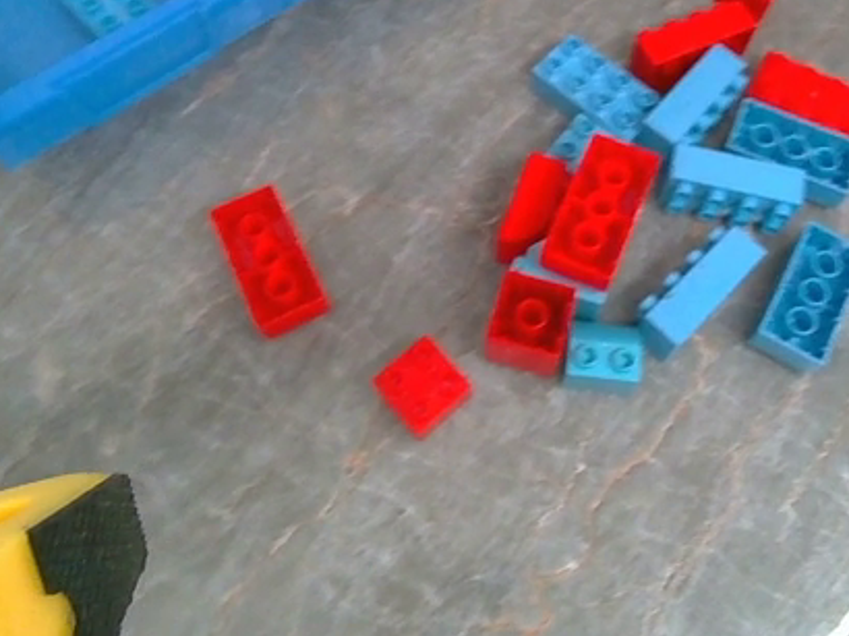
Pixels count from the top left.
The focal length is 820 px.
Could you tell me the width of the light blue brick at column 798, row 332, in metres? 0.033
